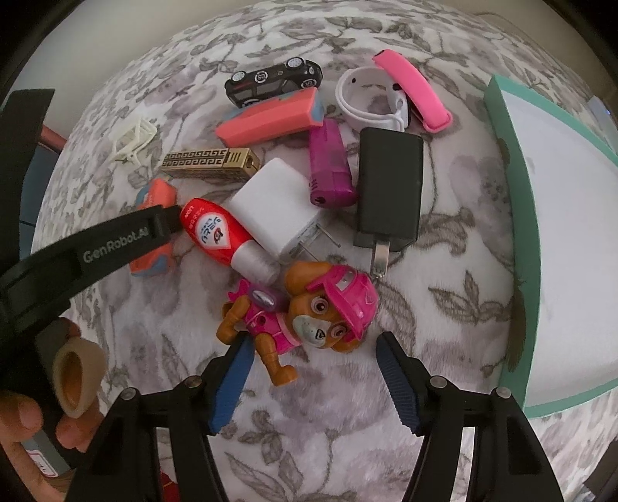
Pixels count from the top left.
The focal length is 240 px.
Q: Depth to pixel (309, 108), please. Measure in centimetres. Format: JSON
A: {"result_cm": 11.4}
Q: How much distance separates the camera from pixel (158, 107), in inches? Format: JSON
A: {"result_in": 7.4}
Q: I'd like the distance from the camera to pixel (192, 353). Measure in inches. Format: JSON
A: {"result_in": 5.5}
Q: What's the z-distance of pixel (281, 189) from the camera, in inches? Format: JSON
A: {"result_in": 4.5}
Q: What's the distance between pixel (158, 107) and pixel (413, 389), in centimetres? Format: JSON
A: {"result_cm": 34.5}
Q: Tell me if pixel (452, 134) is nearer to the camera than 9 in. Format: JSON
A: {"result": true}
